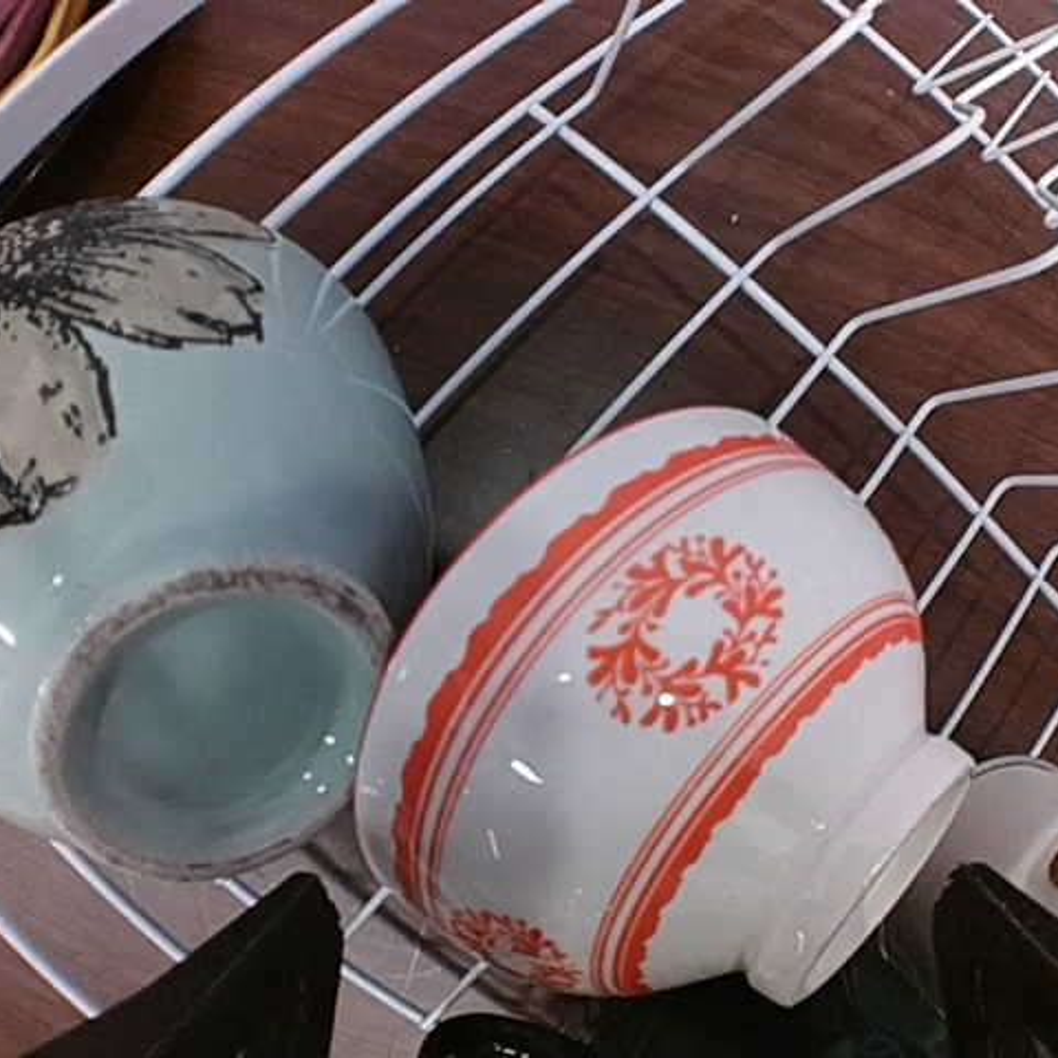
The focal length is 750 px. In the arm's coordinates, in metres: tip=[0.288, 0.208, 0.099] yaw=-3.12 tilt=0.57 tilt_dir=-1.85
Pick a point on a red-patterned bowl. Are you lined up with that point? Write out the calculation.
Red-patterned bowl: at (653, 770)
Going straight down, the gripper lands at: (640, 924)
Gap right in the picture ≈ 0.000 m
Gap up in the picture ≈ 0.025 m
Picture right, in the arm's axes = (cos(yaw), sin(yaw)) = (cos(-3.12), sin(-3.12)) = (-1.000, -0.022)
Picture up, in the arm's axes = (-sin(yaw), cos(yaw)) = (0.022, -1.000)
Move = gap right * picture right + gap up * picture up = 0.000 * (-1.000, -0.022) + 0.025 * (0.022, -1.000) = (0.001, -0.025) m
New position = tip + move = (0.288, 0.208) + (0.001, -0.025) = (0.289, 0.183) m
Distance to move = sqrt(0.001^2 + (-0.025)^2) = 0.025 m
Lined up (within 0.02 m)? 0.025 >= 0.02, so no
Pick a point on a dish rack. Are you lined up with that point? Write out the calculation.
Dish rack: at (1026, 111)
Going straight down, the gripper lands at: (640, 924)
Gap right in the picture ≈ 0.180 m
Gap up in the picture ≈ 0.234 m
Picture right, in the arm's axes = (cos(yaw), sin(yaw)) = (cos(-3.12), sin(-3.12)) = (-1.000, -0.022)
Picture up, in the arm's axes = (-sin(yaw), cos(yaw)) = (0.022, -1.000)
Move = gap right * picture right + gap up * picture up = 0.180 * (-1.000, -0.022) + 0.234 * (0.022, -1.000) = (-0.175, -0.238) m
New position = tip + move = (0.288, 0.208) + (-0.175, -0.238) = (0.113, -0.030) m
Distance to move = sqrt((-0.175)^2 + (-0.238)^2) = 0.295 m
Lined up (within 0.02 m)? 0.295 >= 0.02, so no
